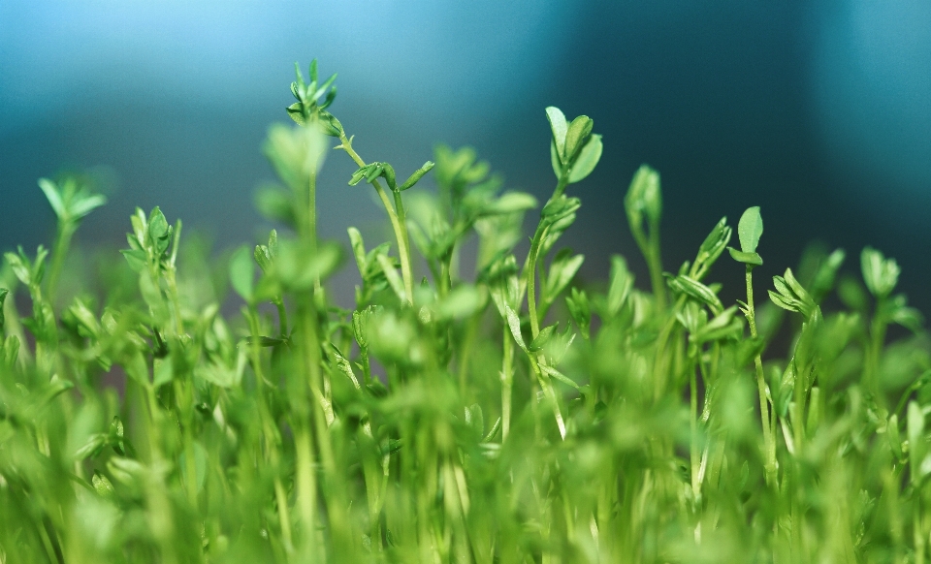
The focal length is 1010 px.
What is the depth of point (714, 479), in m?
0.138
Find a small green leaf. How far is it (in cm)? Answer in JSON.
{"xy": [643, 198], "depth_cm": 14.6}
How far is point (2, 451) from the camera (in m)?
0.125
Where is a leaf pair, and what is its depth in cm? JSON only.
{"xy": [573, 145], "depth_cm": 12.7}
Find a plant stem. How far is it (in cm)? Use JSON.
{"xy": [761, 387], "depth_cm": 13.7}
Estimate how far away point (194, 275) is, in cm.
14.2
